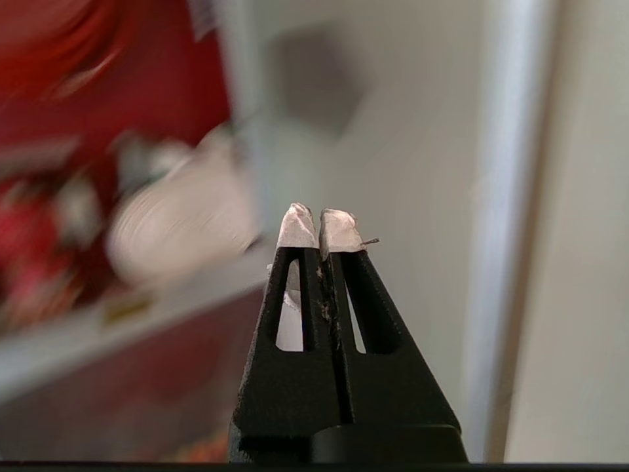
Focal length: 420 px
please estimate depth for the point at (196, 311)
Use a full sentence.
The point at (196, 311) lies at roughly 773 mm from the camera.

between the point at (128, 410) and the point at (16, 361) which is further from camera
Use a full sentence.
Of the point at (128, 410) and the point at (16, 361), the one sitting further away is the point at (128, 410).

How far away does the point at (173, 402) sit from the point where this was shot? Use a full sentence.
In this image, the depth of the point at (173, 402) is roughly 806 mm.

Estimate how far from the lens the point at (171, 327) is. Use a full sentence.
The point at (171, 327) is at a depth of 753 mm.

what depth is the point at (187, 353) at
Use a full sentence.
The point at (187, 353) sits 790 mm from the camera.

